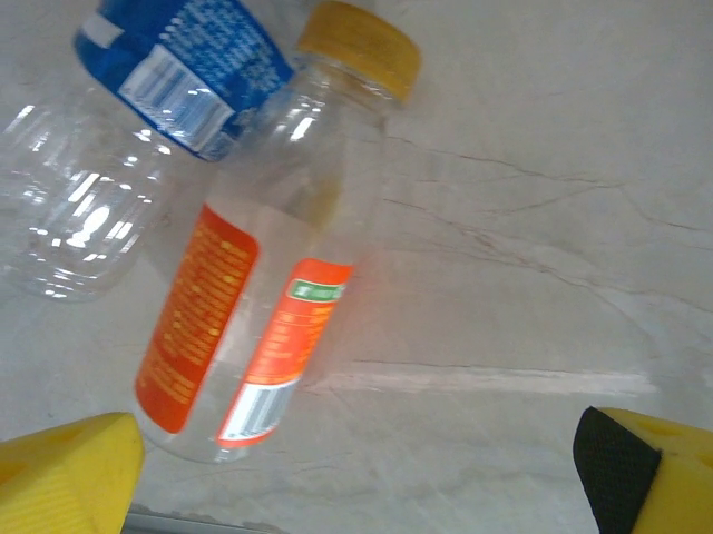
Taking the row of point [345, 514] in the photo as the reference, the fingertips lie above it.
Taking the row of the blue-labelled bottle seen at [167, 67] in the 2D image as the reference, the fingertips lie below it.
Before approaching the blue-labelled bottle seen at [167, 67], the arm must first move 0.056 meters to the left and 0.069 meters up.
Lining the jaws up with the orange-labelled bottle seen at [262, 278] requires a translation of 0.029 meters to the left and 0.009 meters up.
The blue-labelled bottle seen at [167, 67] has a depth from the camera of 0.129 meters.
